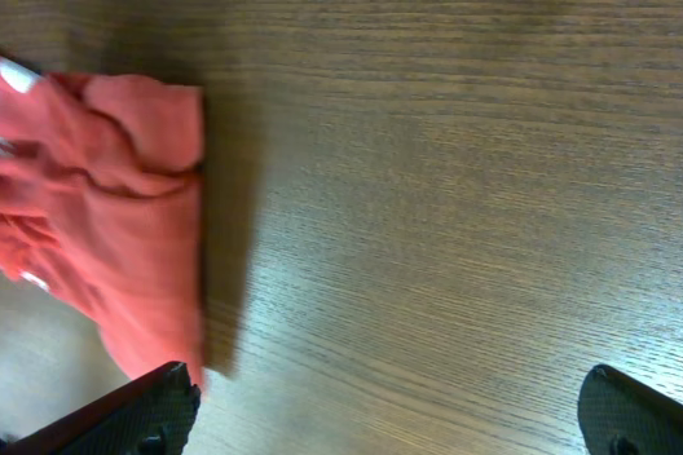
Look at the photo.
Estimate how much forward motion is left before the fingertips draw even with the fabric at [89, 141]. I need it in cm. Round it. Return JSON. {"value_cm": 16}
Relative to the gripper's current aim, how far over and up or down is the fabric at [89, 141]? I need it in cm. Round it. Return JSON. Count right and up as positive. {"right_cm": -17, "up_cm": 2}
